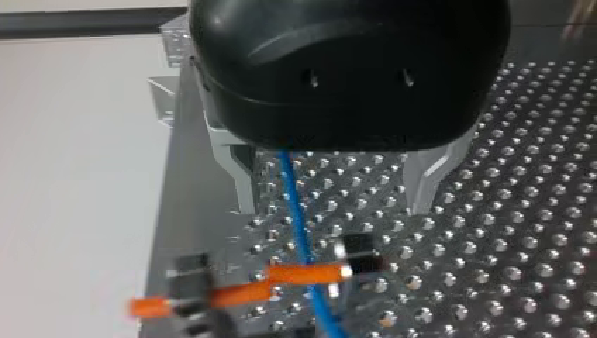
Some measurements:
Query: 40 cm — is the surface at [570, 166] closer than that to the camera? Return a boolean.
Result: True
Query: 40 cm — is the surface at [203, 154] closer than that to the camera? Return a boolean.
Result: True
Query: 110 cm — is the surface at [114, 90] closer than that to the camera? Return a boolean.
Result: True
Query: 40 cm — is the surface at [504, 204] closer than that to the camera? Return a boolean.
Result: True
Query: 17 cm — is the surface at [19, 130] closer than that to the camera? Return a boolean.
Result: False
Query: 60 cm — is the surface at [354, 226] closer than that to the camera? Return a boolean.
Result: True
